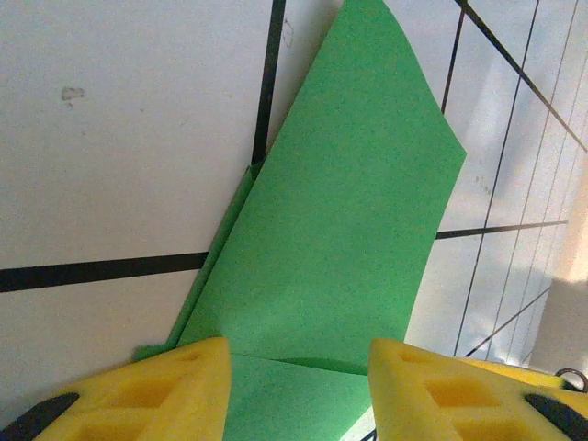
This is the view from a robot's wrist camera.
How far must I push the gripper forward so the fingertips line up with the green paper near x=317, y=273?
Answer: 22 mm
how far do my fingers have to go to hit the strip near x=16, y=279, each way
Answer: Left: 47 mm, up: 37 mm, back: 20 mm
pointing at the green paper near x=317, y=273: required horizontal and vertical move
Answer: Right: 6 mm, up: 10 mm
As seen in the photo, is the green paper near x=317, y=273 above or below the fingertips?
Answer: Above
